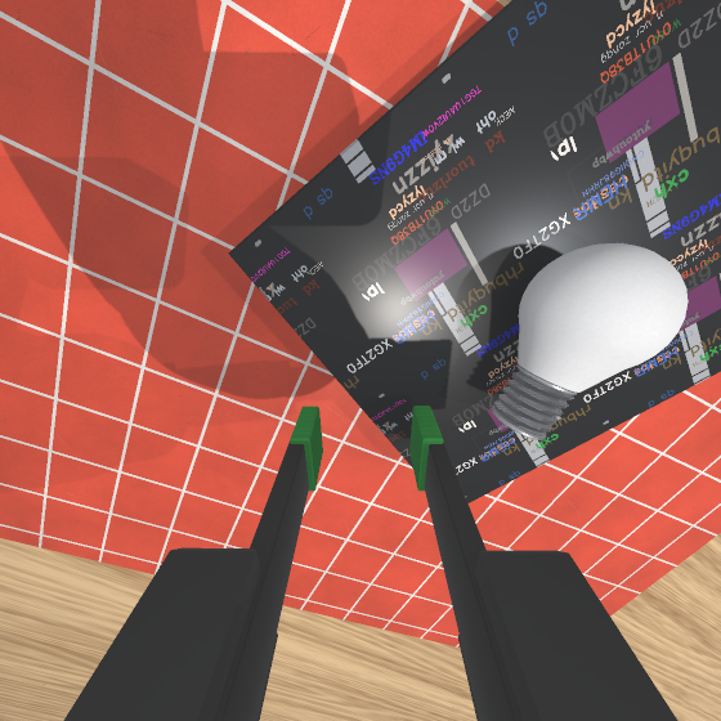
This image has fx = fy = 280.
**How far into the scene is the box at [500, 205], counting from the camera?**
~79 millimetres

**Which is further into the scene, the bulb at [587, 328] or point [688, 363]?**
point [688, 363]

**Guess how far point [171, 304] is from the lens.**
~124 millimetres

